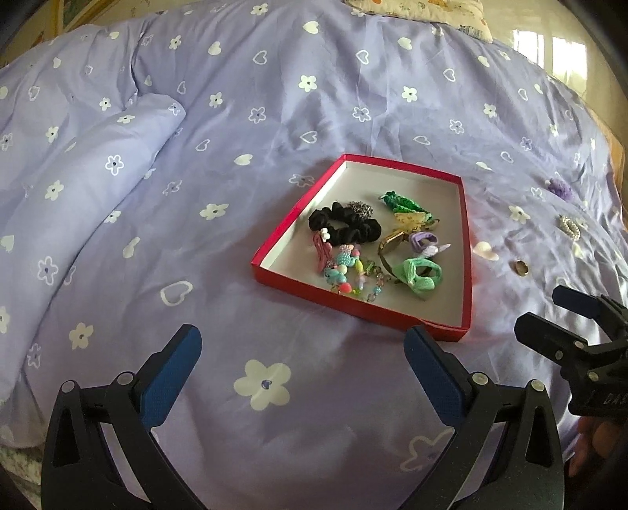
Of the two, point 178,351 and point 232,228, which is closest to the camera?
Point 178,351.
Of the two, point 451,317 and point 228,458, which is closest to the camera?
Point 228,458.
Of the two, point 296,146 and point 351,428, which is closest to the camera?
Point 351,428.
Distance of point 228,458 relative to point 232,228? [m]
0.259 meters.
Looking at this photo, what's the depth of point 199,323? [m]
0.206 meters.
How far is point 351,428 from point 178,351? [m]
0.122 meters.
